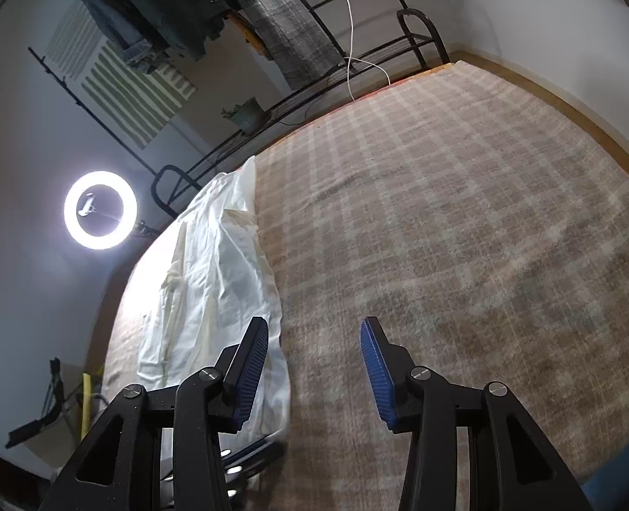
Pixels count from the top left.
**Question:** How far from the camera would you say pixel (112, 356) is? Use mm.
**Answer:** approximately 566 millimeters

**Question:** How far from the camera would you say pixel (345, 120) is? Use mm.
**Answer:** approximately 443 millimeters

**Question:** How far from the camera would you say pixel (245, 179) is? Use mm.
**Answer:** approximately 493 millimeters

**Question:** How far from the camera would you say pixel (301, 339) is? Use mm.
**Answer:** approximately 244 millimeters

**Question:** How far from the camera would you say pixel (436, 294) is? Use mm.
**Answer:** approximately 197 millimeters

**Question:** How far from the camera would you say pixel (295, 267) is? Use mm.
**Answer:** approximately 301 millimeters

